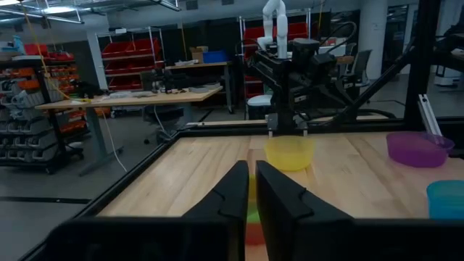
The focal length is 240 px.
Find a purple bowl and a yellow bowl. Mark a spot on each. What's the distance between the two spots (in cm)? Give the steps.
Purple bowl: pixel (417, 148), depth ≈ 49.1 cm
Yellow bowl: pixel (287, 156), depth ≈ 53.3 cm
Gap across the image ≈ 26.9 cm
Depth gap = 53.3 − 49.1 = 4.2 cm
Distance = √(gap across the image² + depth gap²) = √(26.9² + 4.2²) = 27.2 cm
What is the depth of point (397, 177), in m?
0.46
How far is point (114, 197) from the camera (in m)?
0.47
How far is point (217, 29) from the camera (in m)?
4.68
